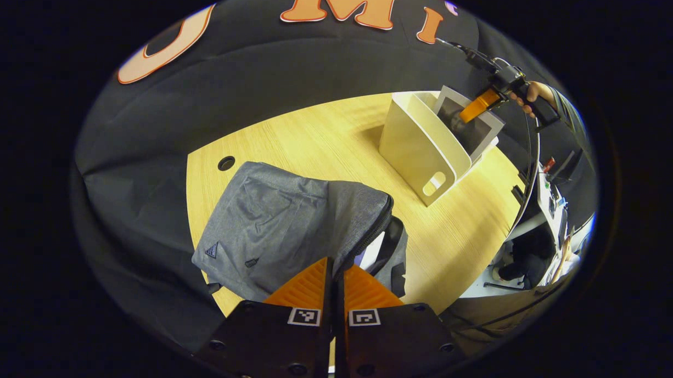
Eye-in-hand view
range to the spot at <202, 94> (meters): 0.301
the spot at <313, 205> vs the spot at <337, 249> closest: spot at <337, 249>
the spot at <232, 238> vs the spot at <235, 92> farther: spot at <235, 92>
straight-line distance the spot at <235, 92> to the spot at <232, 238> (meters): 0.441
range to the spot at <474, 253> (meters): 0.328
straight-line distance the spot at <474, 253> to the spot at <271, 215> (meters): 0.509
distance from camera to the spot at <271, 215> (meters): 0.328
